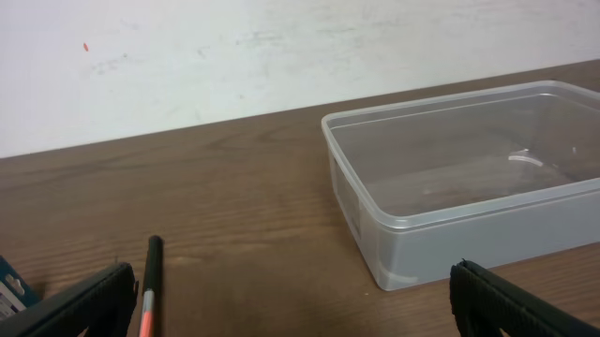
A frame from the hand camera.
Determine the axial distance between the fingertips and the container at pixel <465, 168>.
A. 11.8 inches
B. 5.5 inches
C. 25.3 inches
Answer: A
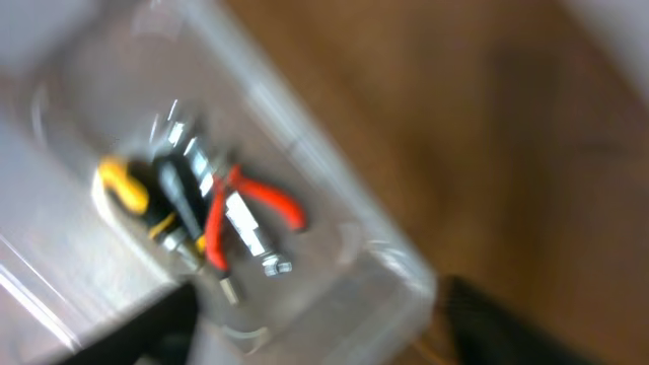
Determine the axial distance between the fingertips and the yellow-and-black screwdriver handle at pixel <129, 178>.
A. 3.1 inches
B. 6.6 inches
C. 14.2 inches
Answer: B
